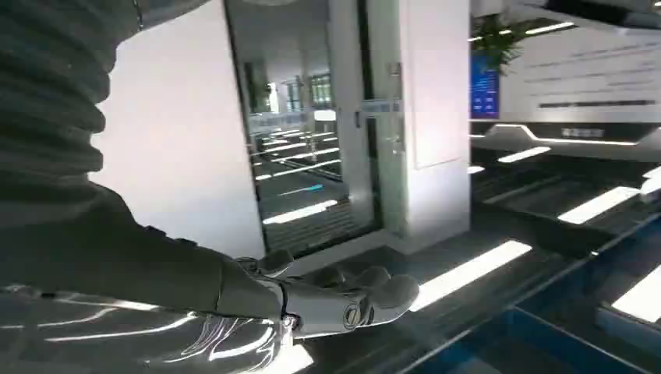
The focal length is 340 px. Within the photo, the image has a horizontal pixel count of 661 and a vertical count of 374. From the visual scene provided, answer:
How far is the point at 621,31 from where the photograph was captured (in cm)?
85.5

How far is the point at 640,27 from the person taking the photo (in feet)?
2.926

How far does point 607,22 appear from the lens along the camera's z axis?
0.836m
